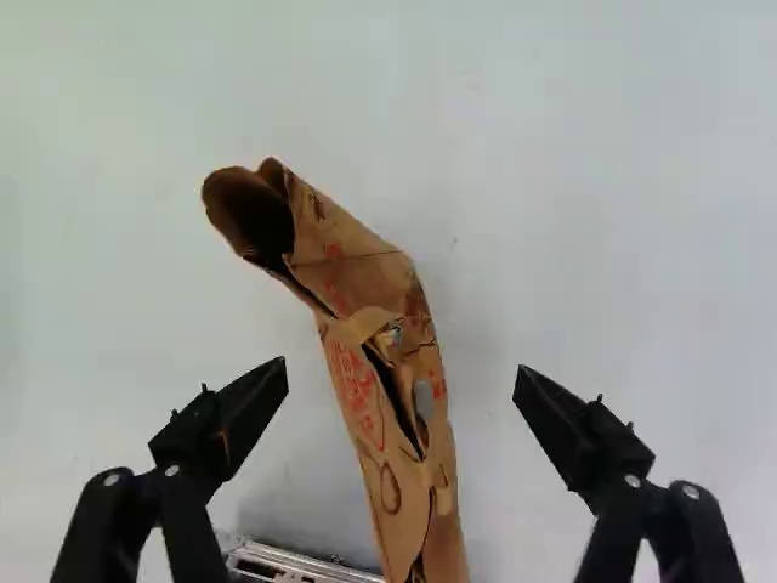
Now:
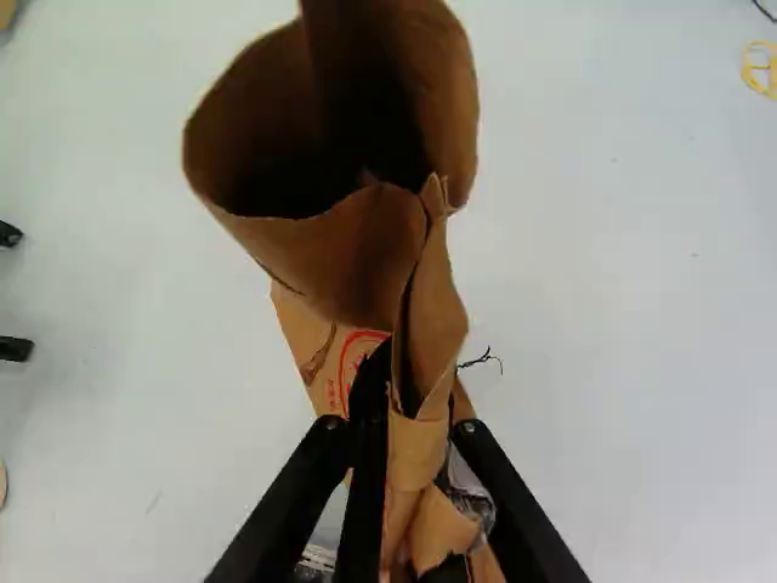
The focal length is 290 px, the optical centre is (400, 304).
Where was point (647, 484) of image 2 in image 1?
[718, 476]
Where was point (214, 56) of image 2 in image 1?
out of view
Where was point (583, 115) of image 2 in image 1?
out of view
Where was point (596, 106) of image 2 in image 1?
out of view
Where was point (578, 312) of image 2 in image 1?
[676, 244]
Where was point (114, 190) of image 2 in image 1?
out of view
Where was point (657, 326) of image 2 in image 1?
out of view
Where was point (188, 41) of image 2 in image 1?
out of view
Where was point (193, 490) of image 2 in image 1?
hidden
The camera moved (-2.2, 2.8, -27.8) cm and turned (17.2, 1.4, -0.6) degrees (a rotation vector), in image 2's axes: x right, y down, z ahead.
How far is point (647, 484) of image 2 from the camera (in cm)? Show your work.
Match in image 1: (718, 476)
Lens distortion: too large to triangulate
Depth ≈ 68.1 cm
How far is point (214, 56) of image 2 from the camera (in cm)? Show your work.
Match in image 1: out of view, so can't triangulate
Depth ≈ 100.3 cm
